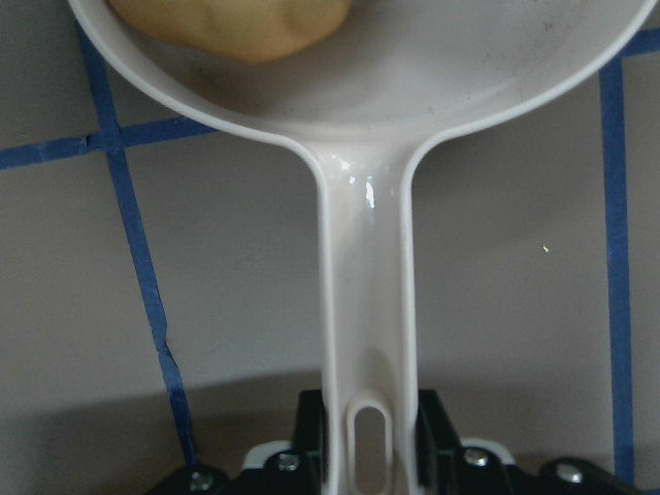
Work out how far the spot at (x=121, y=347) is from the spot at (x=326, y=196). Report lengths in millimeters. 171 mm
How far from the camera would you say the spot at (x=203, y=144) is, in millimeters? 235 mm
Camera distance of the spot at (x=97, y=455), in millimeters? 283 mm
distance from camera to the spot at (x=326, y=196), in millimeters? 160 mm
